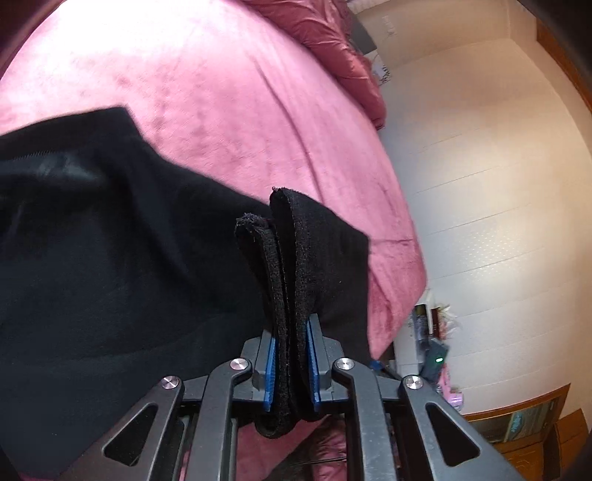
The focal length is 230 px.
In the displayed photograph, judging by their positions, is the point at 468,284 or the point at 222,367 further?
the point at 468,284

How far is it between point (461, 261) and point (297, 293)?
1967 millimetres

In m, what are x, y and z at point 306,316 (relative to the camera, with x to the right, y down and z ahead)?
(0.007, 0.027, 0.104)

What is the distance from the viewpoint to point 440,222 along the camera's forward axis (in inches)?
62.32

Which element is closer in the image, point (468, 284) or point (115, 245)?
point (115, 245)

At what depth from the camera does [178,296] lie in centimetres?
14.9

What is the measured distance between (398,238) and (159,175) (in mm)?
800

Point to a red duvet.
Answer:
(344,47)

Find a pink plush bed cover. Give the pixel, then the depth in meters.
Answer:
(240, 92), 0.262 meters

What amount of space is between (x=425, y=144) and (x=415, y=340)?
1.691 meters

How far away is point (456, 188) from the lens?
1459mm

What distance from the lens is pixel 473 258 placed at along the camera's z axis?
4.671ft

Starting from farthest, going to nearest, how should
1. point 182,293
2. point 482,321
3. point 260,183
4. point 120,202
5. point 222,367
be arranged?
point 482,321
point 260,183
point 182,293
point 120,202
point 222,367

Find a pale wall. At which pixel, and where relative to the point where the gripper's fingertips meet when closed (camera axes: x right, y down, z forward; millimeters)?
[480,185], offset (1558, -632, 1184)

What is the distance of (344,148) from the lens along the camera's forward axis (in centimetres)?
54.1

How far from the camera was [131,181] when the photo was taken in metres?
0.118

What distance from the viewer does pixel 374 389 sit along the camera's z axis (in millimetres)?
60

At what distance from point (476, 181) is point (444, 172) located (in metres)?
0.305

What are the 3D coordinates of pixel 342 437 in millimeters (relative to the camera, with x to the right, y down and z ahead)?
(79, 279, 266)

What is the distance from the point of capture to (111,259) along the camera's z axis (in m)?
0.117
